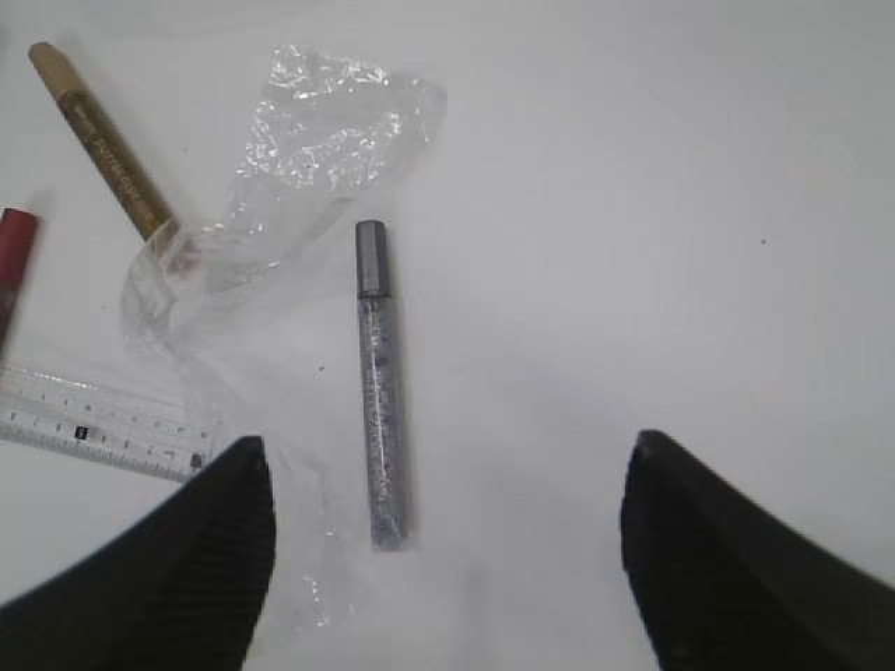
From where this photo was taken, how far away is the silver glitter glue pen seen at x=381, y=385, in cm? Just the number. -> 27
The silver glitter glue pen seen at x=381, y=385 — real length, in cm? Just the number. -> 13
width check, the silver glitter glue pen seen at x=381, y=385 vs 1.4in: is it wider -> No.
